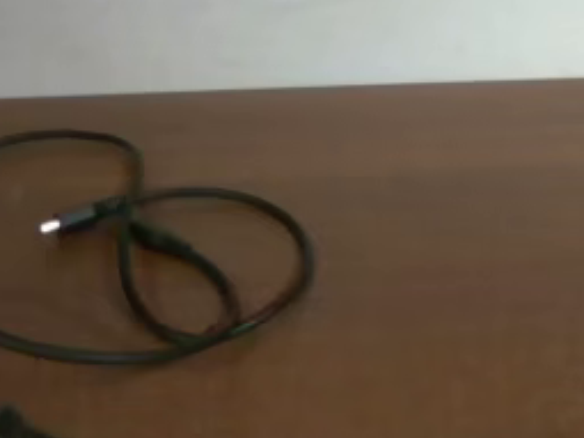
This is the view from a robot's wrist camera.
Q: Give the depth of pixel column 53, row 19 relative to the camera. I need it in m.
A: 0.603
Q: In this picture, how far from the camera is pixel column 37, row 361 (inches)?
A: 14.6
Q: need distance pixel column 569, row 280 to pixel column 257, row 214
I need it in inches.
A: 7.5
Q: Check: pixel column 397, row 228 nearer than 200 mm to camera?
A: no
